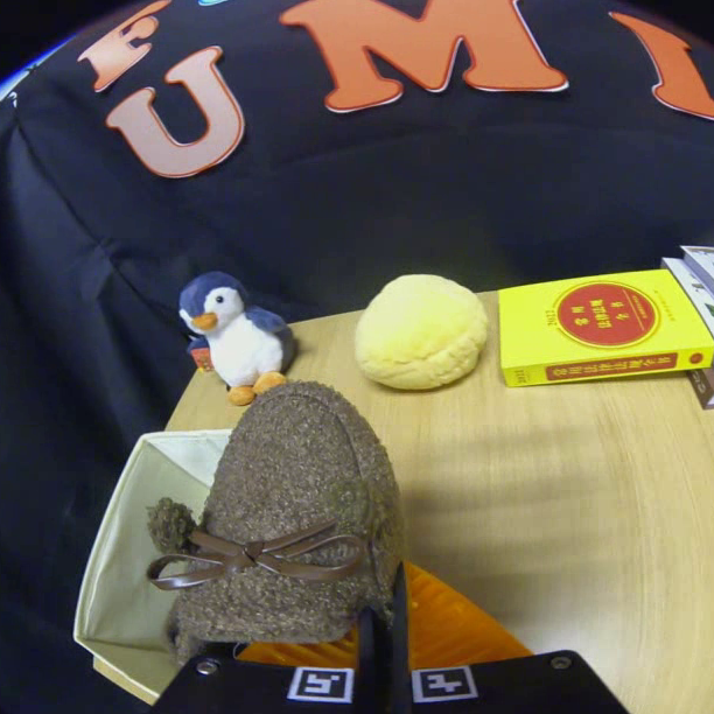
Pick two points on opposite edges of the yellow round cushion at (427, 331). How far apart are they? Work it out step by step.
Actual span ≈ 15.2 cm
Edges: (355, 331), (487, 331)
Span in the image = 487 - 355 = 132 px
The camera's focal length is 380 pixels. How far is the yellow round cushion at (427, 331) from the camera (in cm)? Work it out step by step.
Depth = focal length * actual span / span in the image = 380 * 15.2 / 132 = 43.8 cm
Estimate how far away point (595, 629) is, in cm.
24.0
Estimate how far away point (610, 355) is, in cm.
36.1
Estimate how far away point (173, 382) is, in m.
0.914
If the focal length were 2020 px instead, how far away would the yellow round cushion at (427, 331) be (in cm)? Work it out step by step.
Depth = focal length * actual span / span in the image = 2020 * 15.2 / 132 = 232.6 cm
